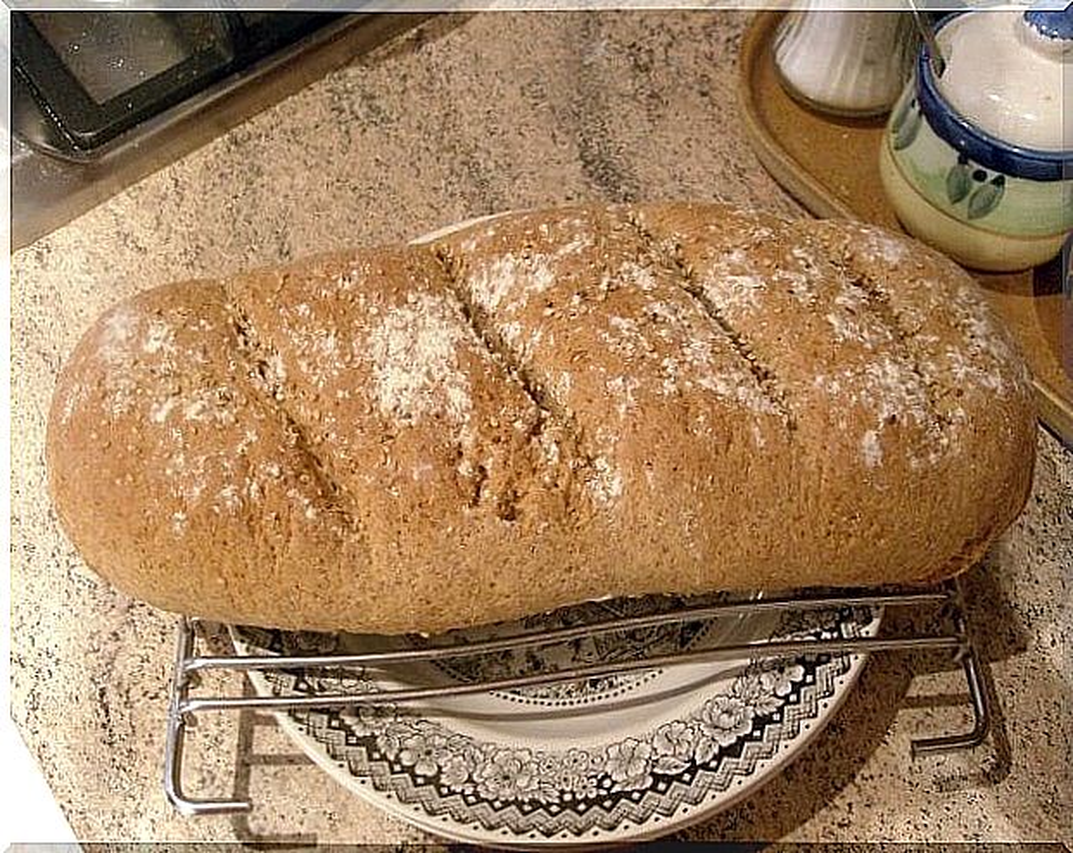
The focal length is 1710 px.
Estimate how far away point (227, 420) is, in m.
0.58
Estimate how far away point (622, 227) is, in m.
0.63
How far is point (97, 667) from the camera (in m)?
0.67
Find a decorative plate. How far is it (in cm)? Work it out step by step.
Location: (574, 726)
Edge pixels: (299, 741), (849, 689)
Apparent size = sqrt((849 - 299)**2 + (741 - 689)**2) = 552 px
Real size ~ 19.8 cm
Distance from the camera = focal length * real size / apparent size = 1710 * 19.8 / 552 = 61.3 cm
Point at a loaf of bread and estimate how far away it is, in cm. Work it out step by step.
Location: (545, 425)
Edge pixels: (47, 453), (1028, 391)
Apparent size = sqrt((1028 - 47)**2 + (453 - 391)**2) = 983 px
Real size ~ 33.9 cm
Distance from the camera = focal length * real size / apparent size = 1710 * 33.9 / 983 = 59.0 cm
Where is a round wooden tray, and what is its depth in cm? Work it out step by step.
Location: (859, 192)
Edge pixels: (742, 71), (1070, 375)
Apparent size = sqrt((1070 - 742)**2 + (375 - 71)**2) = 447 px
Real size ~ 20.1 cm
Distance from the camera = focal length * real size / apparent size = 1710 * 20.1 / 447 = 76.9 cm
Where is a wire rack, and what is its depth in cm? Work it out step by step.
Location: (759, 650)
Edge pixels: (171, 705), (966, 629)
Apparent size = sqrt((966 - 171)**2 + (705 - 629)**2) = 799 px
Real size ~ 28.9 cm
Distance from the camera = focal length * real size / apparent size = 1710 * 28.9 / 799 = 61.9 cm
